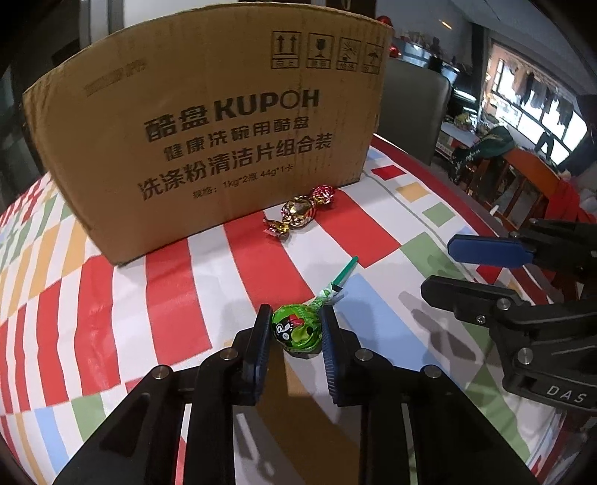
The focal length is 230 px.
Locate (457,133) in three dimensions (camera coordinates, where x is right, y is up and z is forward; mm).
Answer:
(1370, 1017, 1387)

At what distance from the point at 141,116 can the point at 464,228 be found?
26.8cm

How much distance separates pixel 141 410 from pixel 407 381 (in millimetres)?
90

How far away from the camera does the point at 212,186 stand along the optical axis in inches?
5.39

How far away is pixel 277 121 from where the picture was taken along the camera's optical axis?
0.122 metres

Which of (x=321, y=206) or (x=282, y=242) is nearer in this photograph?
(x=282, y=242)

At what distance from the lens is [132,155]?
9.1 cm

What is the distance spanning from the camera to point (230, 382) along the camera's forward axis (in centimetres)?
6.7

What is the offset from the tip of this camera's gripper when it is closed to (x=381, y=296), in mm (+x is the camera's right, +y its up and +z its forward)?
(55, 7, 7)

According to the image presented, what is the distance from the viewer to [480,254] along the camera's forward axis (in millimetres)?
108

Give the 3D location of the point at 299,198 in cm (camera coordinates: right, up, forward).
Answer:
(0.2, 4.0, 16.3)

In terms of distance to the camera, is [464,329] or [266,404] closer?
[266,404]

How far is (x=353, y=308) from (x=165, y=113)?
0.151 meters

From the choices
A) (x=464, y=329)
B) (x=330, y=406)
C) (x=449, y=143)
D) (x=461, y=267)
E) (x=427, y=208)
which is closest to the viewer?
(x=330, y=406)

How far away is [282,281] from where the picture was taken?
14.3 cm

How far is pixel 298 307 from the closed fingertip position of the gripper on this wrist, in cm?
2.3

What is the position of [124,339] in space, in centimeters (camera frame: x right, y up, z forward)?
(-11.0, -5.5, 11.0)

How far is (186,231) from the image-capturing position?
0.154 metres

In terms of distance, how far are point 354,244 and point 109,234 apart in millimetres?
174

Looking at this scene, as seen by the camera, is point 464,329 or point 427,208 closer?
point 464,329

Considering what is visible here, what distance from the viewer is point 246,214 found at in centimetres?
17.3

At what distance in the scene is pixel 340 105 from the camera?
0.426ft

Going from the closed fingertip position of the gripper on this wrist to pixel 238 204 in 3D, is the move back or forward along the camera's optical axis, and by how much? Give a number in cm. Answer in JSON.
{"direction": "forward", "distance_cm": 3.0}

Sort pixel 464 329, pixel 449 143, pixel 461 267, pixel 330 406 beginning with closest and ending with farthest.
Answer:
pixel 330 406 → pixel 464 329 → pixel 461 267 → pixel 449 143

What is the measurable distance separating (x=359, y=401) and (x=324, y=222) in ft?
0.439

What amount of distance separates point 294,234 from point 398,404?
0.435ft

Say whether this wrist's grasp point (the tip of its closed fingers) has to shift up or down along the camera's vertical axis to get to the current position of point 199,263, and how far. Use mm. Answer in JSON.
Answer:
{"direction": "up", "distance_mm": 28}
